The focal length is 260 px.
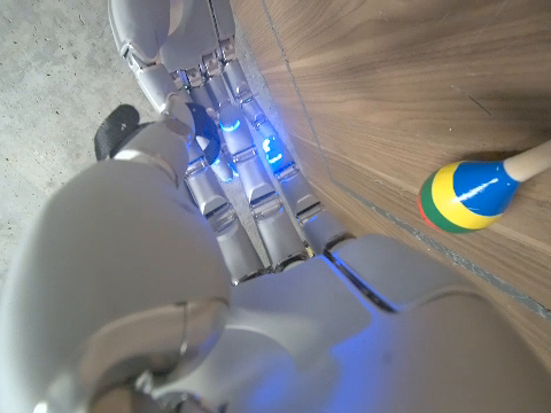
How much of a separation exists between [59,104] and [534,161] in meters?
0.852

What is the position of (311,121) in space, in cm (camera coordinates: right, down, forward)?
(7.2, -16.6, 56.0)

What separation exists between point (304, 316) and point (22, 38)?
2.806ft

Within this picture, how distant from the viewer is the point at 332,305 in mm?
63

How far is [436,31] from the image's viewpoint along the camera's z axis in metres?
0.220

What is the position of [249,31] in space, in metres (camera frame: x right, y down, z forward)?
(-0.065, -0.381, 0.615)

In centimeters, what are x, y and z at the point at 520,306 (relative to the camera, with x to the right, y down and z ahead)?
(25.1, 9.7, 29.8)

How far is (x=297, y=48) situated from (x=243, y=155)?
14.98 inches

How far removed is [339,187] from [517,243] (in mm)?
379

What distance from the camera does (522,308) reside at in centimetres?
29.6

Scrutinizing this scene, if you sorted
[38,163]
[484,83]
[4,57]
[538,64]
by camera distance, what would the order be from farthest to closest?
[38,163], [4,57], [484,83], [538,64]

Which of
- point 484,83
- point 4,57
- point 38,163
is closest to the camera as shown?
point 484,83

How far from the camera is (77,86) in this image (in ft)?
1.969

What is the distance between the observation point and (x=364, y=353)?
55 mm

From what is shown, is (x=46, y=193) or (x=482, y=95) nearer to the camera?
(x=482, y=95)

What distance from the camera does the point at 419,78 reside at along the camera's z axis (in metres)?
0.258

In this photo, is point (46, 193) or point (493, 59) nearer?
point (493, 59)

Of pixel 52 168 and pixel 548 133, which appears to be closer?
pixel 548 133

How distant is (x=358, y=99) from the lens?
36.4 cm

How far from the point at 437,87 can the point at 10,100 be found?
867 mm

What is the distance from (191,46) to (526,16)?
0.751ft

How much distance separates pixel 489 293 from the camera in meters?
0.331

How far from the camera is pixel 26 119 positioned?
0.586m
